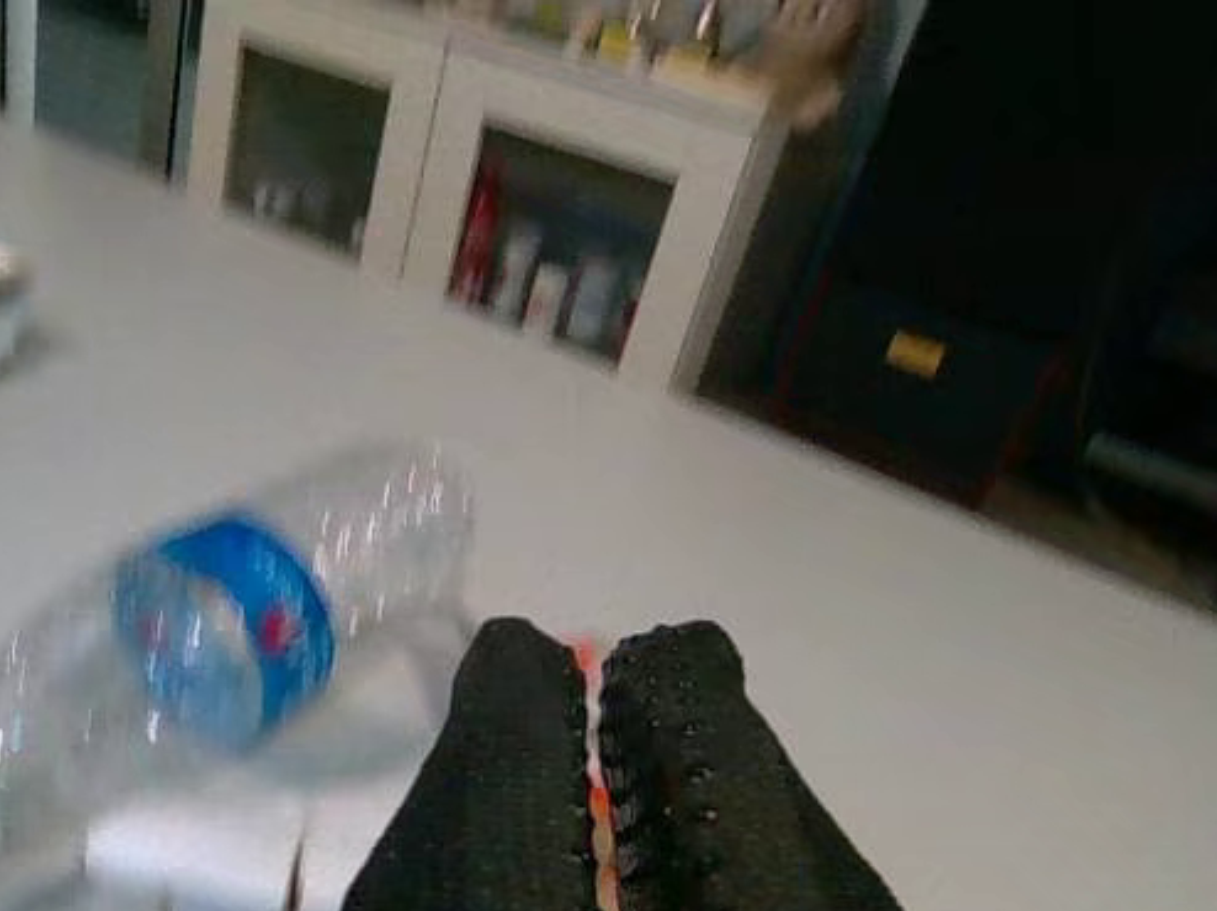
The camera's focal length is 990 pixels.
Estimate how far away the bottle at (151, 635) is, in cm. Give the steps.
Real span ≈ 4.9 cm
Opposite edges: (114, 561), (214, 762)
Span in pixels = √((214 − 114)² + (762 − 561)²) = 225 px
Distance from the camera = focal length × real span / span in pixels = 990 × 4.9 / 225 = 21.6 cm
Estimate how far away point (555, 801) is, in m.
0.07
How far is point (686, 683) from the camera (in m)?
0.08
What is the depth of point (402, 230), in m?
1.17
